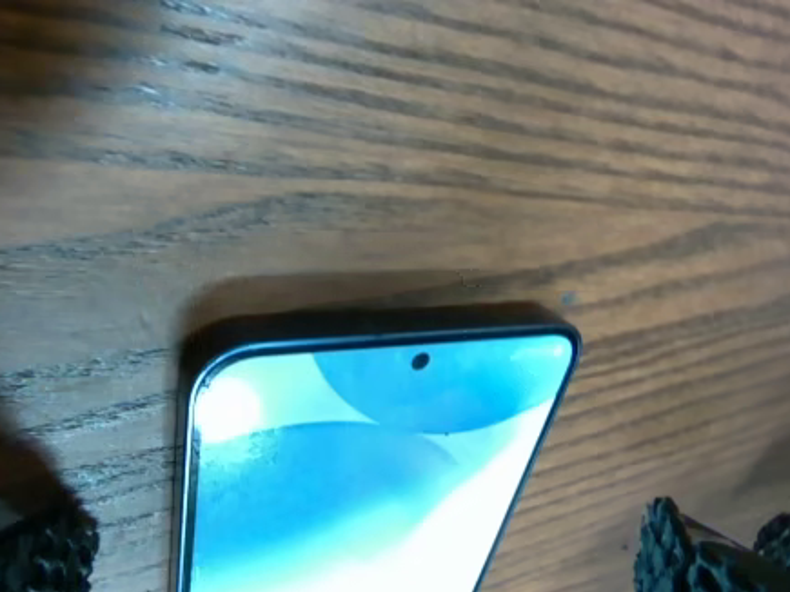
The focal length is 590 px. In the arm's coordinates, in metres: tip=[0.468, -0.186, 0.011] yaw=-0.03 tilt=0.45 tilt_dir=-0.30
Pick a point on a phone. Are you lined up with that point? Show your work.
Phone: at (367, 416)
Spot straight below the gripper: (330, 480)
Offset right in the picture ≈ 0.008 m
Offset up in the picture ≈ 0.012 m
Picture right, in the arm's axes = (cos(yaw), sin(yaw)) = (cos(-0.03), sin(-0.03)) = (1.000, -0.030)
Picture up, in the arm's axes = (-sin(yaw), cos(yaw)) = (0.030, 1.000)
Move = offset right × picture right + offset up × picture up = 0.008 × (1.000, -0.030) + 0.012 × (0.030, 1.000) = (0.008, 0.012) m
Goal = tip + move = (0.468, -0.186) + (0.008, 0.012) = (0.476, -0.174) m
Distance to move = √(0.008² + 0.012²) = 0.014 m
Lined up (within 0.02 m)? 0.014 < 0.02, so yes
